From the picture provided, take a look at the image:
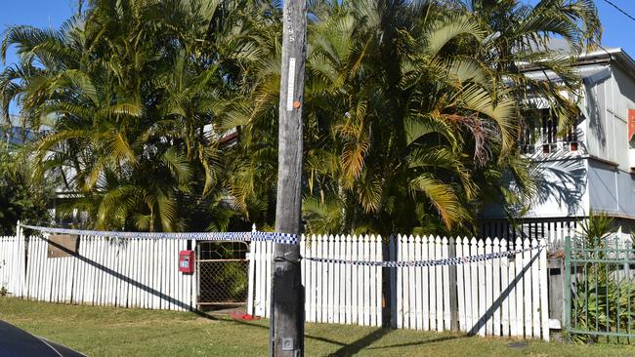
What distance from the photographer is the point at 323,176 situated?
476 inches

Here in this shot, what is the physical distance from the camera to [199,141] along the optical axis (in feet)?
45.1

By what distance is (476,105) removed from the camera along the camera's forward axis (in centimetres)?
1125

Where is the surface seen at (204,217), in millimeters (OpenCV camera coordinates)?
(-2456, 840, 14633)

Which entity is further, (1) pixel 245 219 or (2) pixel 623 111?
(2) pixel 623 111

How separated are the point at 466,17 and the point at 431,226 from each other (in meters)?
3.64

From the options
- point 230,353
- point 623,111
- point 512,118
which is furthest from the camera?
point 623,111

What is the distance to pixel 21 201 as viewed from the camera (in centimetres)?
1822

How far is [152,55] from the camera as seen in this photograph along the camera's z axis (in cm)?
1397

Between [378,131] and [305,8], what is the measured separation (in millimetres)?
4076

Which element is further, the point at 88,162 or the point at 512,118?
the point at 88,162

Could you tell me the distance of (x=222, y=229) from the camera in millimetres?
14055

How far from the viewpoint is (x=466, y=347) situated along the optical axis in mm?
9445

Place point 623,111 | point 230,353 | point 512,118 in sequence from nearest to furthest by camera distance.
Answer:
point 230,353 → point 512,118 → point 623,111

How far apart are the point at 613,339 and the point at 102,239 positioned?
32.2 feet

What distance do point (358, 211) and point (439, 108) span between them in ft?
7.60

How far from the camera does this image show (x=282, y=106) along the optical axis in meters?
7.92

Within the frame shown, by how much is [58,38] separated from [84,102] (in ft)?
5.28

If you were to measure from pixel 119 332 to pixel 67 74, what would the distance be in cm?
562

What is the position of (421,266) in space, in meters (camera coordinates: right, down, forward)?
(1.66, 1.41, 10.73)

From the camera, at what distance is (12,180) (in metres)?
18.3

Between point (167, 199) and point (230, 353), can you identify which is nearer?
point (230, 353)

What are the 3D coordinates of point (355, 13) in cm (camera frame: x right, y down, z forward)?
(64, -282, 1145)
